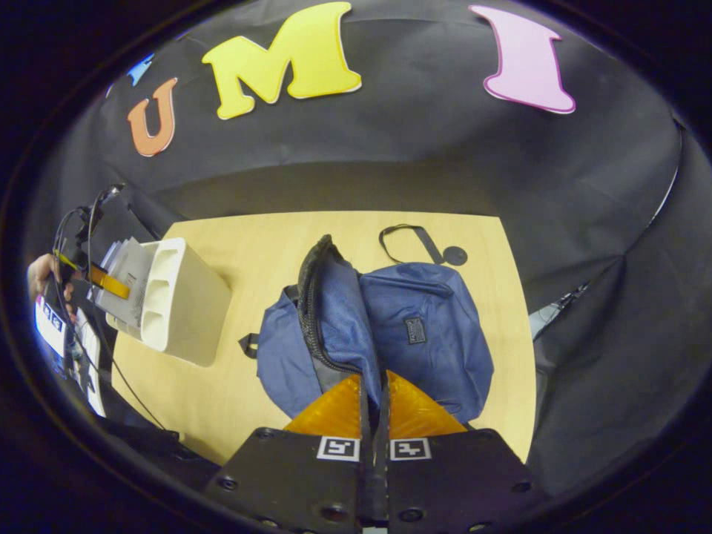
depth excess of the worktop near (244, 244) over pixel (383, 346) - 27.0 centimetres
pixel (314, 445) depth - 6.0 centimetres
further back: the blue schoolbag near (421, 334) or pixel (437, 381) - The blue schoolbag near (421, 334)
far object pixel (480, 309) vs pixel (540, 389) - Pixel (540, 389)
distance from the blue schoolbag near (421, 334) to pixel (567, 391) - 82.5 centimetres
